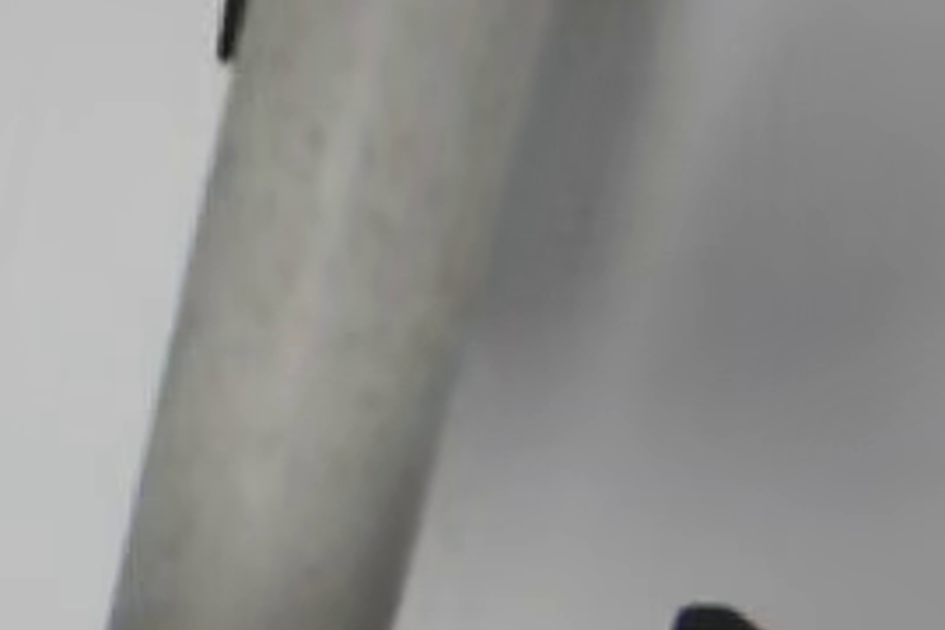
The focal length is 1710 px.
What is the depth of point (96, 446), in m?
0.28
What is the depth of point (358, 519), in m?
0.12
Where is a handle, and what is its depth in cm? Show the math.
Location: (351, 253)
Edges: (190, 252), (467, 315)
Apparent size = √((467 - 190)² + (315 - 252)²) = 284 px
True size ≈ 1.9 cm
Depth = focal length · true size / apparent size = 1710 · 1.9 / 284 = 11.4 cm
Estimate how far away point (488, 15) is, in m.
0.11
